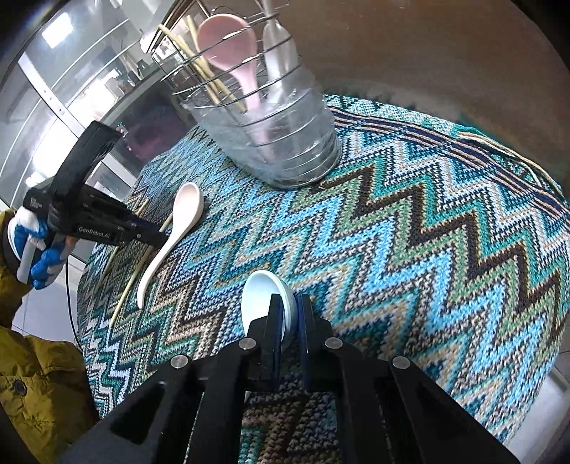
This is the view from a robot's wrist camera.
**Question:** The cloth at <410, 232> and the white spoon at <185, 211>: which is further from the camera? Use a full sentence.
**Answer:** Of the pair the cloth at <410, 232> and the white spoon at <185, 211>, the one farther out is the white spoon.

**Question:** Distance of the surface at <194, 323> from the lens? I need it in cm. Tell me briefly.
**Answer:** The depth of the surface at <194, 323> is 15.5 cm.

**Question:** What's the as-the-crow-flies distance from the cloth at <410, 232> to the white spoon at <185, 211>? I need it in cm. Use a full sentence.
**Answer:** The estimated distance from the white spoon at <185, 211> to the cloth at <410, 232> is 20.1 cm.

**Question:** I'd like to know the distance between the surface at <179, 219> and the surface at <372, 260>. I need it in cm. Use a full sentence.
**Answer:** The 3D distance between the surface at <179, 219> and the surface at <372, 260> comes to 18.8 cm.

